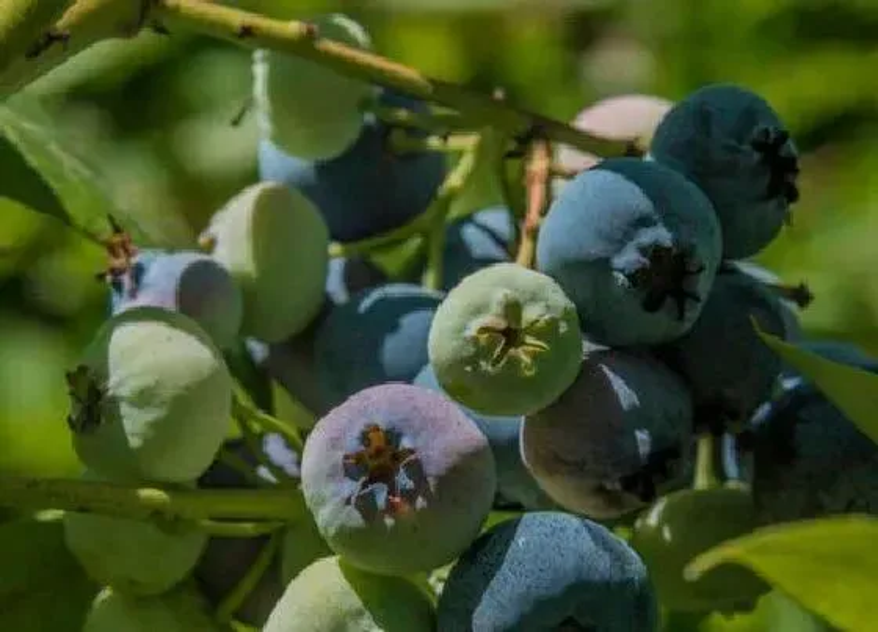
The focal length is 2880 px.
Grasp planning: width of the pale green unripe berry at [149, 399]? I'd say 1.3 centimetres.
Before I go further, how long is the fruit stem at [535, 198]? around 1.0 centimetres
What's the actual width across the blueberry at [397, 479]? It's about 1.4 centimetres across.
